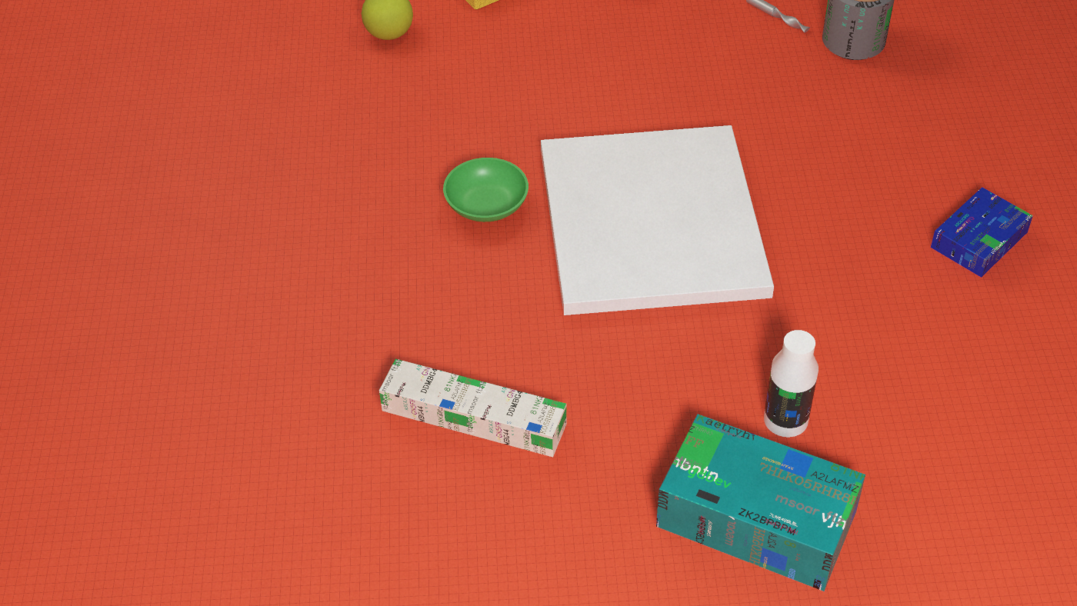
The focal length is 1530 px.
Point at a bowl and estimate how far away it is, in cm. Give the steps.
Position in the image: (485, 189)
Edges: (443, 189), (528, 189)
Apparent size = 528 − 443 = 85 px
Physical size ≈ 9.8 cm
Depth = focal length × physical size / apparent size = 1530 × 9.8 / 85 = 176.4 cm
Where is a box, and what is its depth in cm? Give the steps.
Position in the image: (474, 407)
Edges: (383, 382), (563, 431)
Apparent size = √((563 − 383)² + (431 − 382)²) = 187 px
Physical size ≈ 19.0 cm
Depth = focal length × physical size / apparent size = 1530 × 19.0 / 187 = 155.5 cm
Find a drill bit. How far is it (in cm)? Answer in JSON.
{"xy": [778, 14], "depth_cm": 197.4}
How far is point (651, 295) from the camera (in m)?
1.65
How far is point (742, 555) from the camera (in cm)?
144.4
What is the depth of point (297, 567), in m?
1.45
